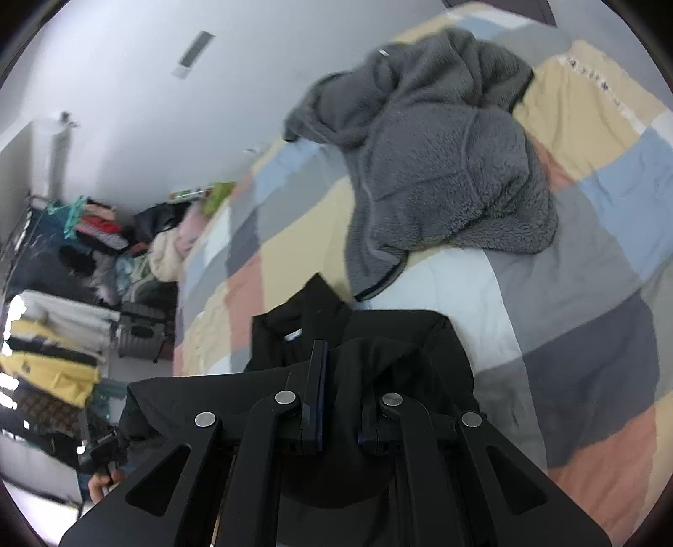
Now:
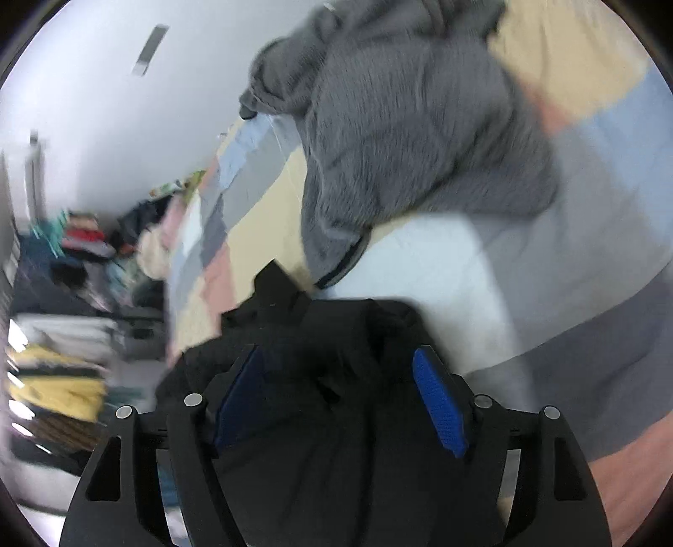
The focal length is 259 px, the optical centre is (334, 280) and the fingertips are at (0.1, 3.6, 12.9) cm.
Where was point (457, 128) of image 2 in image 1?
[489, 185]
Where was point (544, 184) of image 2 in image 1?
[546, 230]
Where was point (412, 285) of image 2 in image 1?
[439, 301]
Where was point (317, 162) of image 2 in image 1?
[368, 194]
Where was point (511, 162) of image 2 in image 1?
[523, 213]
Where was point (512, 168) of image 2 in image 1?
[523, 217]
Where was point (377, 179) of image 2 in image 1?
[422, 216]
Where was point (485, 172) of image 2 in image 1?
[503, 219]
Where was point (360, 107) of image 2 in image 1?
[416, 156]
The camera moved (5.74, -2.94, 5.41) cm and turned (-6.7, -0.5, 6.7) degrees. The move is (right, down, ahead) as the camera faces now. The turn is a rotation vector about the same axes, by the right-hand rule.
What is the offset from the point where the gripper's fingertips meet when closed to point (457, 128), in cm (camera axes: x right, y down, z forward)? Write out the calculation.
In image 1: (489, 185)
Lens distortion: too large to triangulate
Estimated depth ≈ 15.1 cm
Right of the camera ≈ 9.1 cm
Down from the camera ≈ -11.2 cm
From the fingertips = (right, down, depth) - fingertips = (9.1, -11.2, 15.1) - (0.1, 3.6, 12.9) = (9.0, -14.8, 2.2) cm
Between the fingers? no
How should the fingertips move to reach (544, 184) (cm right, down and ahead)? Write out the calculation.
In image 1: (546, 230)
Lens distortion: too large to triangulate
Estimated depth ≈ 15.3 cm
Right of the camera ≈ 17.9 cm
Down from the camera ≈ -8.2 cm
From the fingertips = (right, down, depth) - fingertips = (17.9, -8.2, 15.3) - (0.1, 3.6, 12.9) = (17.8, -11.8, 2.4) cm
Between the fingers? no
